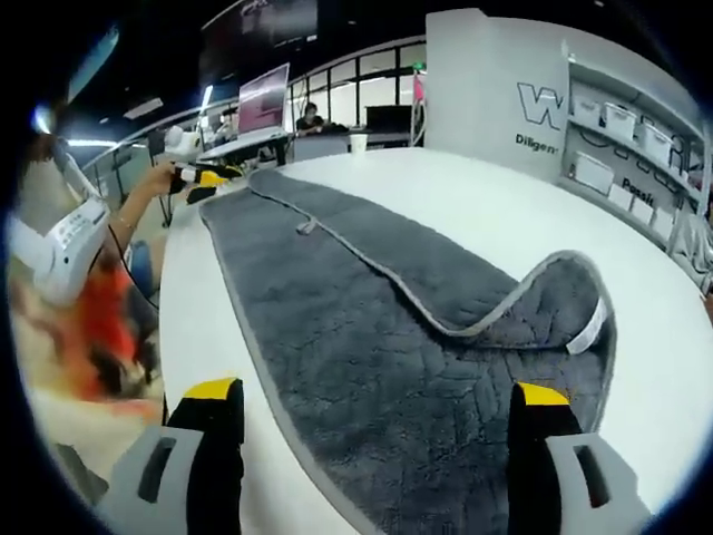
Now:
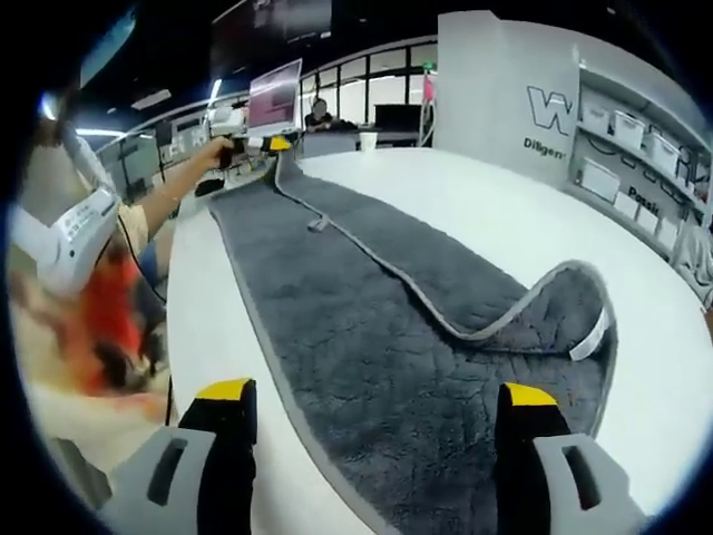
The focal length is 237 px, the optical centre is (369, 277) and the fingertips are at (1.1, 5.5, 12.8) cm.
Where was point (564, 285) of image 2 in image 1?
[556, 276]
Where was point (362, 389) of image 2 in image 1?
[348, 390]
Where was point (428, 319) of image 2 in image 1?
[416, 316]
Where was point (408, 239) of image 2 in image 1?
[396, 237]
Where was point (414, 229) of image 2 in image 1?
[403, 227]
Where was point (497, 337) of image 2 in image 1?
[488, 333]
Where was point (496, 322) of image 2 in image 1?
[486, 317]
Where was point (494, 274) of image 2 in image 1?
[485, 269]
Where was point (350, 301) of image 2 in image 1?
[336, 301]
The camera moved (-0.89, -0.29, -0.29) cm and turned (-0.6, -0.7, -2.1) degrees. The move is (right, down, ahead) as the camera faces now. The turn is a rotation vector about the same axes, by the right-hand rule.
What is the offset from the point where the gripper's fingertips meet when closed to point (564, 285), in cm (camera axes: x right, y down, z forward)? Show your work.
In image 1: (556, 276)
Lens distortion: too large to triangulate
Depth by eye ≈ 12.6 cm
Right of the camera ≈ 13.8 cm
Down from the camera ≈ 0.5 cm
From the fingertips = (right, down, depth) - fingertips = (13.8, 0.5, 12.6) - (1.1, 5.5, 12.8) = (12.7, -5.0, -0.2) cm
If I closed now, would that point be between the fingertips? no
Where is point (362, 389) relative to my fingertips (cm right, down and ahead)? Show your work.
In image 1: (348, 390)
Lens distortion: too large to triangulate
Depth by eye ≈ 13.3 cm
Right of the camera ≈ -0.4 cm
Down from the camera ≈ 6.8 cm
From the fingertips = (right, down, depth) - fingertips = (-0.4, 6.8, 13.3) - (1.1, 5.5, 12.8) = (-1.5, 1.3, 0.5) cm
If I closed now, would that point be between the fingertips? maybe
